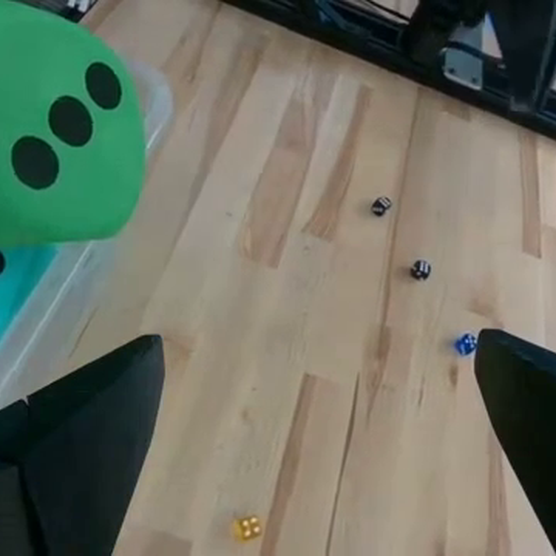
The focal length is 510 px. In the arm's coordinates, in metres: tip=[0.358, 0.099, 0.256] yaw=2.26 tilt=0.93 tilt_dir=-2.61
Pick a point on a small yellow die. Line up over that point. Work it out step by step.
Small yellow die: pixel (247, 530)
Going straight down, the gripper lands at: (215, 512)
Error right in the image ≈ 0.022 m
Error up in the image ≈ -0.011 m
Image right, in the arm's axes = (cos(yaw), sin(yaw)) = (cos(2.26), sin(2.26)) = (-0.636, 0.772)
Image up, in the arm's axes = (-sin(yaw), cos(yaw)) = (-0.772, -0.636)
Move = error right × image right + error up × image up = 0.022 × (-0.636, 0.772) + (-0.011) × (-0.772, -0.636) = (-0.005, 0.024) m
Goal = tip + move = (0.358, 0.099) + (-0.005, 0.024) = (0.353, 0.123) m
Length of the move = √((-0.005)² + 0.024²) = 0.025 m
Lined up already (within 0.02 m)? 0.025 ≥ 0.02, so no
